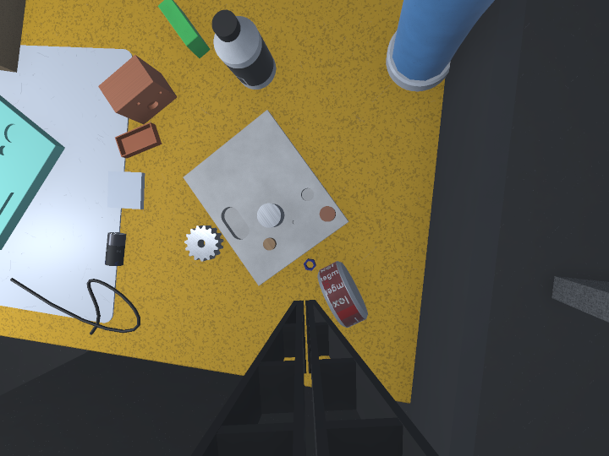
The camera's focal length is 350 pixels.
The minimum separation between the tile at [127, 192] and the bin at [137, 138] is 2.2 centimetres.
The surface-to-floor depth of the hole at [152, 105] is 0.7 centimetres.
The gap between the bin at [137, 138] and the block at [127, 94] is 0.7 centimetres.
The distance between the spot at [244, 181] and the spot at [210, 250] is 11.5 centimetres.
